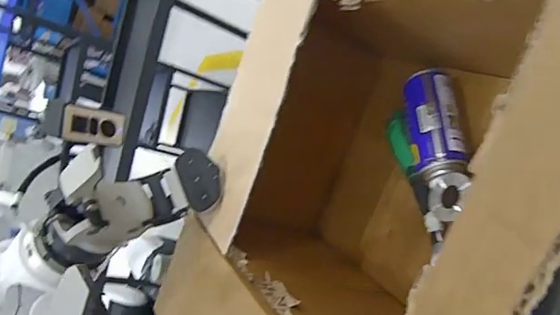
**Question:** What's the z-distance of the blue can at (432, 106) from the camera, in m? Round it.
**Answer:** I'd say 0.38 m.

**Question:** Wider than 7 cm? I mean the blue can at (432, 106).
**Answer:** no

